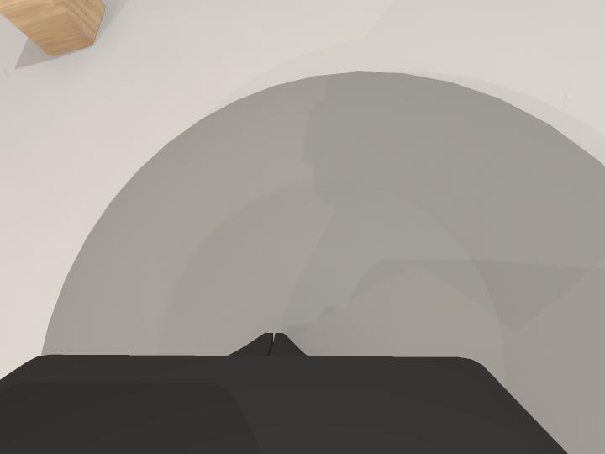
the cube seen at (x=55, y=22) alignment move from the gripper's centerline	16.0 cm left; 16.9 cm up
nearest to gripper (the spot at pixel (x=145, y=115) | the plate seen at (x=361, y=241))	the plate seen at (x=361, y=241)
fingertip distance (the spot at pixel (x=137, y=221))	9.1 cm
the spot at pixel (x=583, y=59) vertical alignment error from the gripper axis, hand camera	11.3 cm up
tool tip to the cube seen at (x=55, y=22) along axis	13.6 cm
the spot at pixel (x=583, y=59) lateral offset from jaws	13.3 cm right
